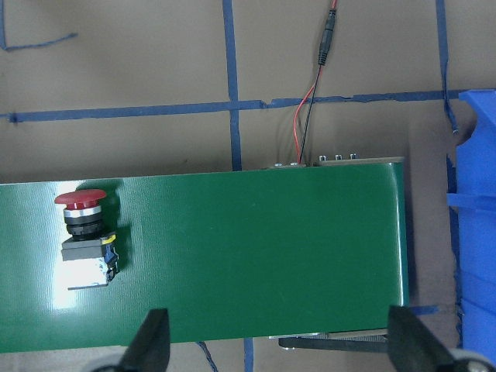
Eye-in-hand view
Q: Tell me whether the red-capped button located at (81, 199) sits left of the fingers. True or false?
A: true
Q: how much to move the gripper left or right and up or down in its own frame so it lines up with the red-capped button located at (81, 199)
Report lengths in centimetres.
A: left 15.4 cm; up 3.0 cm
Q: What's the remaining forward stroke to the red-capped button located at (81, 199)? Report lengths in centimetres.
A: 14.7 cm
